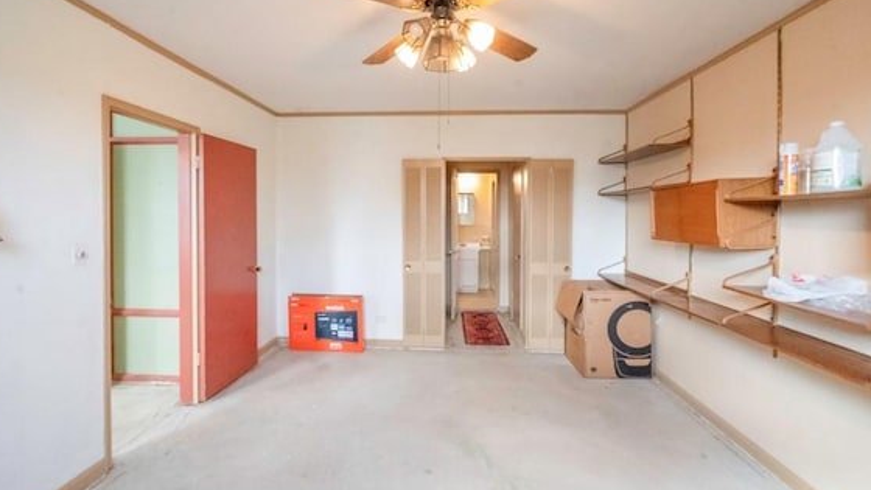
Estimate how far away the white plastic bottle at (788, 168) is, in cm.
201.0
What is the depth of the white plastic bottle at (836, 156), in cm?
180.3
